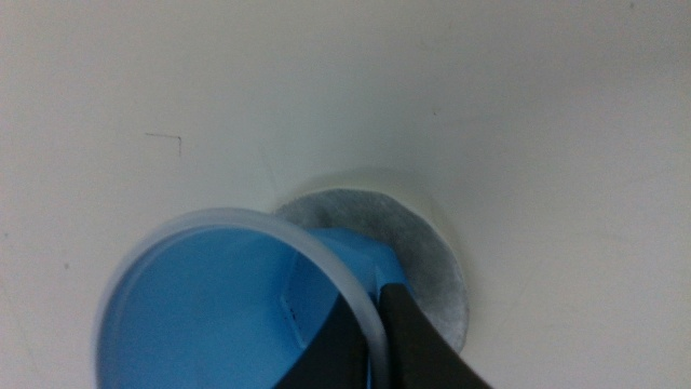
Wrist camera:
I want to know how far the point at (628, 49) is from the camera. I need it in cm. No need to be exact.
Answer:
16
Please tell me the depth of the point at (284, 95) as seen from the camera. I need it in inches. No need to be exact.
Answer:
7
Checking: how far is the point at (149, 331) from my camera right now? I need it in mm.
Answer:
148
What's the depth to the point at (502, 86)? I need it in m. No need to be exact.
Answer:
0.17
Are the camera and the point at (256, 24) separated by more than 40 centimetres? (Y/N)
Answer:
N
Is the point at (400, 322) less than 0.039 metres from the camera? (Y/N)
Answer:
N
